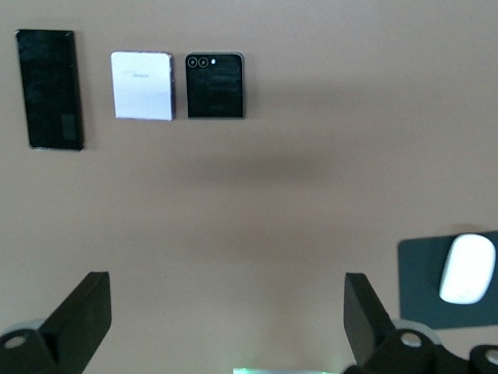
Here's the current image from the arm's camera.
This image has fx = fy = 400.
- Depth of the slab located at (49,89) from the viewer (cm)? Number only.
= 51.2
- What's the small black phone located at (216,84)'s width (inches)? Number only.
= 2.9
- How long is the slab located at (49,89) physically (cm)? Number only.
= 15.8
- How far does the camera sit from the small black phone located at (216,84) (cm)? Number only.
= 50.7
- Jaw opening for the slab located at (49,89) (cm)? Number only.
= 7.7
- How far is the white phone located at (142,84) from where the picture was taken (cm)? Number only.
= 49.9
